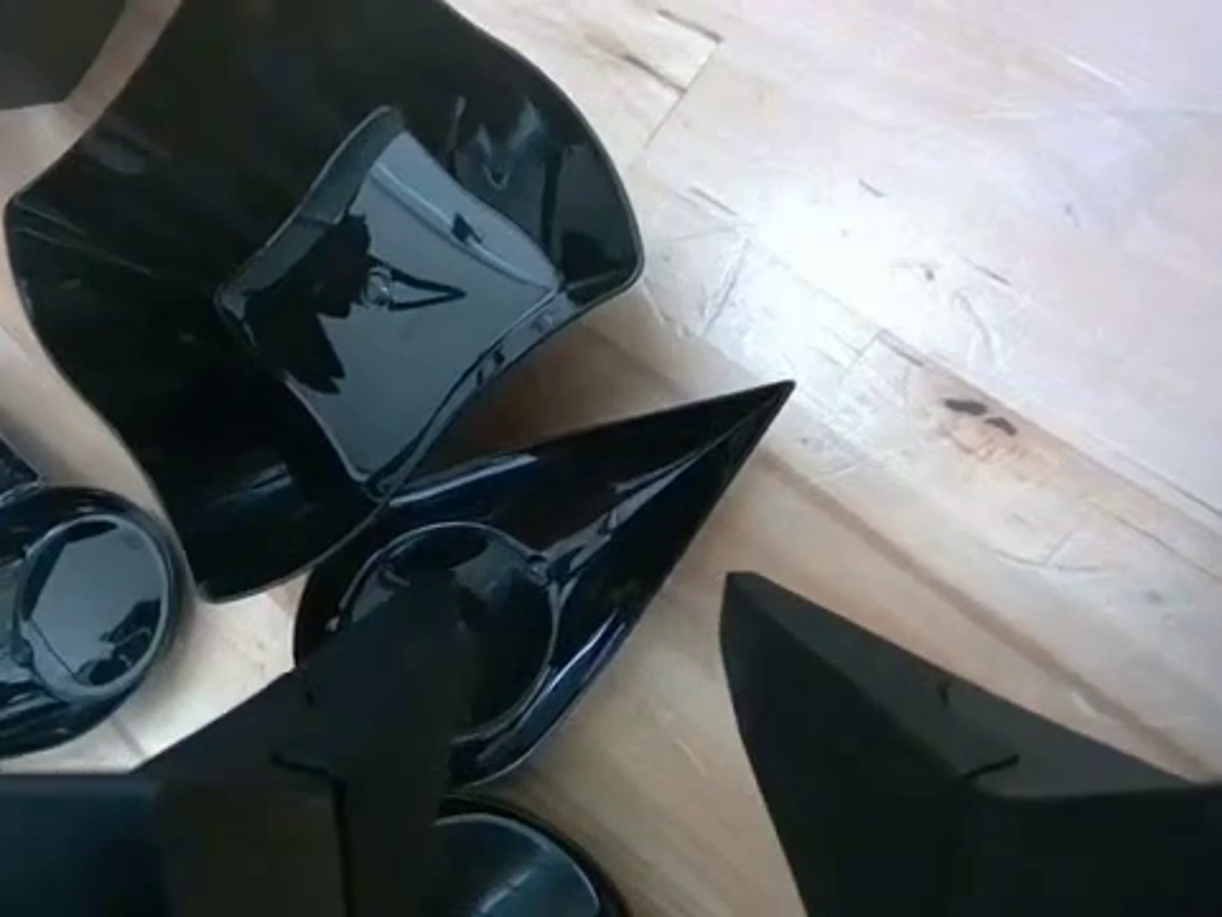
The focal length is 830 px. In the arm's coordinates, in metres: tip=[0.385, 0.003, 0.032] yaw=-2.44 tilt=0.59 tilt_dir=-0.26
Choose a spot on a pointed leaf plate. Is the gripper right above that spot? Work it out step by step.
Pointed leaf plate: pixel (538, 574)
Going straight down, the gripper lands at: (632, 592)
Offset right in the image ≈ -0.014 m
Offset up in the image ≈ 0.003 m
Image right, in the arm's axes = (cos(yaw), sin(yaw)) = (cos(-2.44), sin(-2.44)) = (-0.764, -0.645)
Image up, in the arm's axes = (-sin(yaw), cos(yaw)) = (0.645, -0.764)
Move = offset right * image right + offset up * image up = -0.014 * (-0.764, -0.645) + 0.003 * (0.645, -0.764) = (0.013, 0.007) m
Target = tip + move = (0.385, 0.003) + (0.013, 0.007) = (0.398, 0.010) m
Distance to move = sqrt(0.013^2 + 0.007^2) = 0.015 m
Lined up (within 0.02 m)? 0.015 < 0.02, so yes
